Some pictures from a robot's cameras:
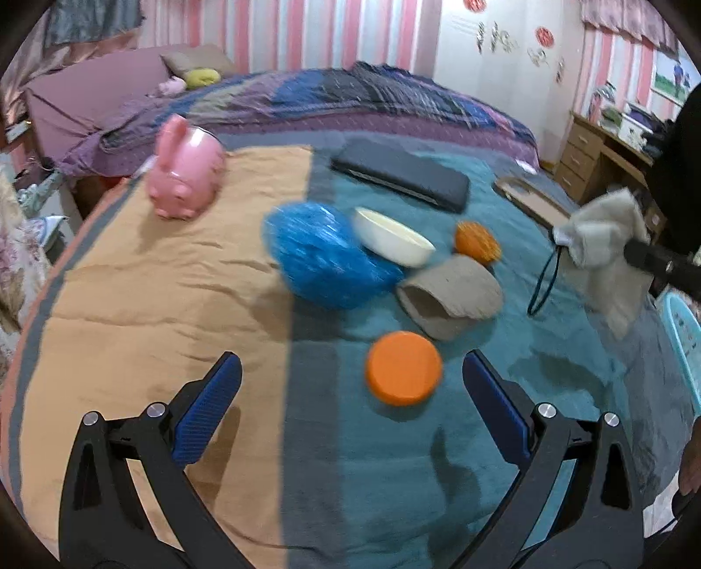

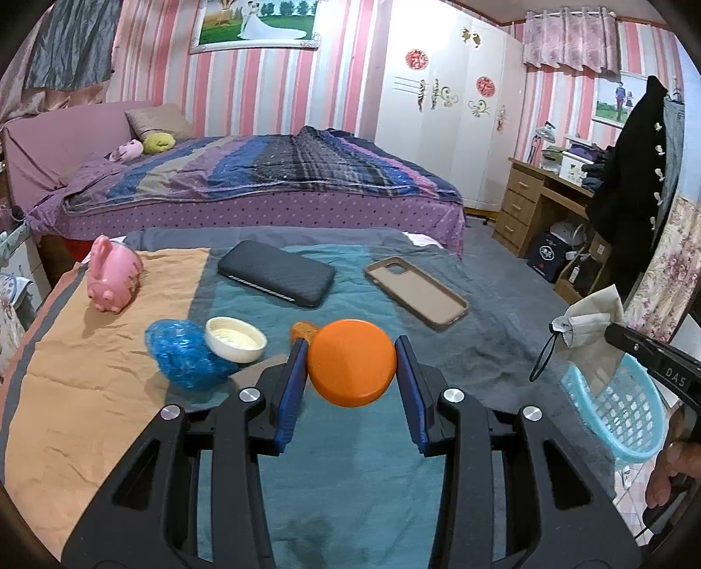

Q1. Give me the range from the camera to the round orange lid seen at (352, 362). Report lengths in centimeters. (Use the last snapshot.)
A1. 10.5 centimeters, roughly.

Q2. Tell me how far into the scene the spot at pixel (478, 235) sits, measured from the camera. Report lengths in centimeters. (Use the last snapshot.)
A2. Maybe 211.9 centimeters.

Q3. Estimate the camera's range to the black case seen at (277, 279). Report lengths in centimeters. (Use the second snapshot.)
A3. 33.3 centimeters or so.

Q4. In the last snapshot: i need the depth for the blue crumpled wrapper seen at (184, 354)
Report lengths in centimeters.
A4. 19.2 centimeters or so.

